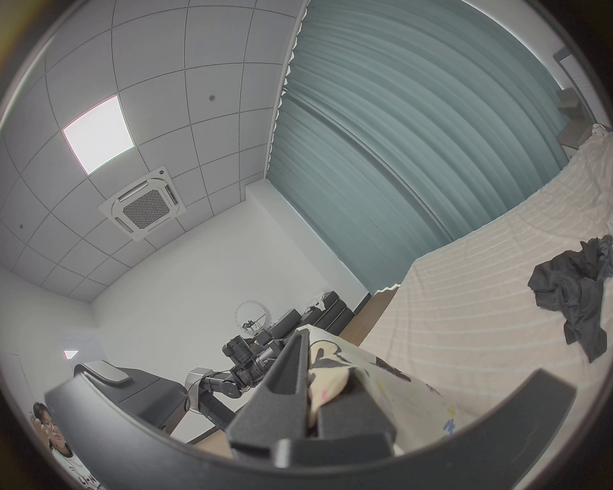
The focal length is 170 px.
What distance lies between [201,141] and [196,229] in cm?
161.0

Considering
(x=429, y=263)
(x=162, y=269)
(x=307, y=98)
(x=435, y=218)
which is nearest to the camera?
(x=429, y=263)

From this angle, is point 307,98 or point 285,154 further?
point 285,154

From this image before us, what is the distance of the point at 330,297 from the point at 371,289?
2.286ft

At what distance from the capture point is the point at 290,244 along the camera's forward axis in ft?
8.95

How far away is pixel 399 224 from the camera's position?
162.9 cm

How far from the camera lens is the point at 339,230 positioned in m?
2.39

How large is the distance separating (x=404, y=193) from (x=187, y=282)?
3176 mm

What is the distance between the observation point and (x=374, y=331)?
1.00 m

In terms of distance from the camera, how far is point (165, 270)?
7.272 ft

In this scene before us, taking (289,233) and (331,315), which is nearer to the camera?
(331,315)

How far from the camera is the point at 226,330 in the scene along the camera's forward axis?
7.143 ft

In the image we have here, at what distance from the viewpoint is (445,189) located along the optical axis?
1101 millimetres

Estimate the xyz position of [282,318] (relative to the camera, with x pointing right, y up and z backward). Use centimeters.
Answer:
(-34.0, -102.7, -219.1)

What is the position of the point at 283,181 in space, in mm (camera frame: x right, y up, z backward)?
(-402, 1102, -2733)

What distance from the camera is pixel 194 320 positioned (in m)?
2.09

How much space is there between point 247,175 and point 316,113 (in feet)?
5.33

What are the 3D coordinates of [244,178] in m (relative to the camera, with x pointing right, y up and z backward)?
(-1.094, 1.166, -2.667)

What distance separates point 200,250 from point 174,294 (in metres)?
0.84

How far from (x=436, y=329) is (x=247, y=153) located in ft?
9.42

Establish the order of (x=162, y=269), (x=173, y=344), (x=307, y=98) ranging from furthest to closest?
(x=162, y=269) > (x=173, y=344) > (x=307, y=98)

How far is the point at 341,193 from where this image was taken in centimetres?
198.9

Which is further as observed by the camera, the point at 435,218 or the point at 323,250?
the point at 323,250
